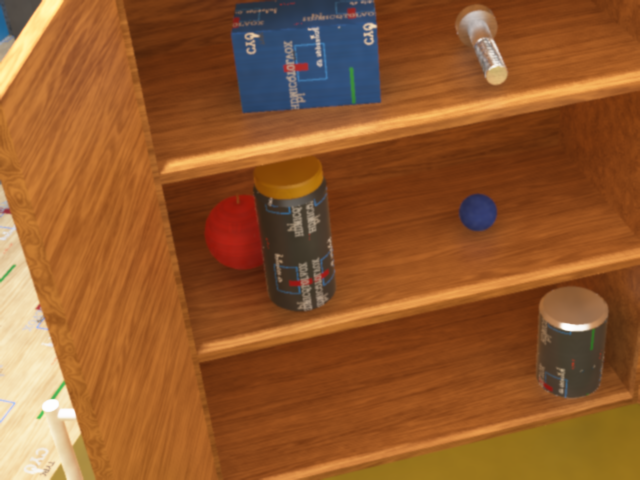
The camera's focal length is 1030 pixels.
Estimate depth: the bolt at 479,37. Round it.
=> Around 96 centimetres
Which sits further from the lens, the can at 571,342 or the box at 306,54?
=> The can
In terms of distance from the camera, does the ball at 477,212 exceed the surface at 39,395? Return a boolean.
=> False
